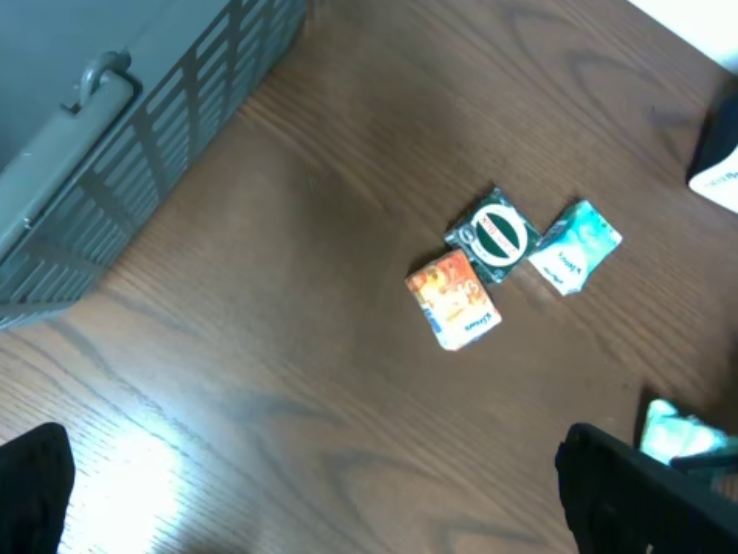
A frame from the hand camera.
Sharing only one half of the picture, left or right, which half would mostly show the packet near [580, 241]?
Right
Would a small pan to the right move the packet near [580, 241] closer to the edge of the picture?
No
